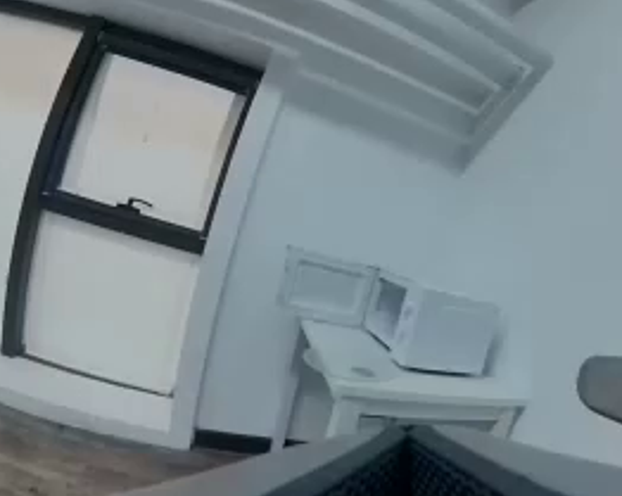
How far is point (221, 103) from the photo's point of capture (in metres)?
1.767

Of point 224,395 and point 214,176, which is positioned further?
point 214,176

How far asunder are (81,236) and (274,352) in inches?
42.52

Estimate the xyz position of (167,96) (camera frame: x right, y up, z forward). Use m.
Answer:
(-0.726, 0.735, 1.727)

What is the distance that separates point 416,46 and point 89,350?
83.83 inches

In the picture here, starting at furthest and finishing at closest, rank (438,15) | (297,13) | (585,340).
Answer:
(297,13) > (438,15) > (585,340)

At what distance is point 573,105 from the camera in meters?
1.000

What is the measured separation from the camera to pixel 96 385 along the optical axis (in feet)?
5.500

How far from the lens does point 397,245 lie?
1633mm

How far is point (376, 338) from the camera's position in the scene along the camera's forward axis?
1270 millimetres

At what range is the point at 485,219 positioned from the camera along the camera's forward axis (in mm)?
1354

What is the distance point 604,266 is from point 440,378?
56.7 centimetres

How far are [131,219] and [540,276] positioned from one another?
1.746 meters

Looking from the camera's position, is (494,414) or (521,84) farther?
(521,84)

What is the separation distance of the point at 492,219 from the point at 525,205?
0.182 metres

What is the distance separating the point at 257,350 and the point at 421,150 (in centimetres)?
119.1

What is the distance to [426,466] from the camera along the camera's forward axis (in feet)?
0.293

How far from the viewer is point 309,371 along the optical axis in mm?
1556

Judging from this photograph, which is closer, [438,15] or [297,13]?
[438,15]

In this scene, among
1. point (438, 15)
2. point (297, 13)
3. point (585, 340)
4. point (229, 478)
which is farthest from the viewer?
point (297, 13)

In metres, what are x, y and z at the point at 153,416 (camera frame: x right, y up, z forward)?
(-0.743, -0.747, 1.559)

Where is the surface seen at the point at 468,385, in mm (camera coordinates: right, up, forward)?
(445, -409, 931)

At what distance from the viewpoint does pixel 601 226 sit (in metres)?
0.788
